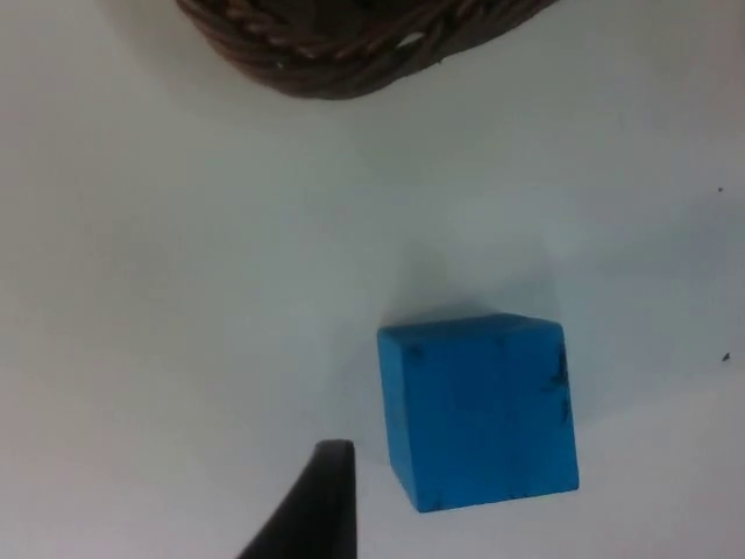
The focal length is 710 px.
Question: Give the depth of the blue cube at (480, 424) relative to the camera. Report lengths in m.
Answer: 0.207 meters

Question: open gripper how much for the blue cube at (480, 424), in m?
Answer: 0.060 meters

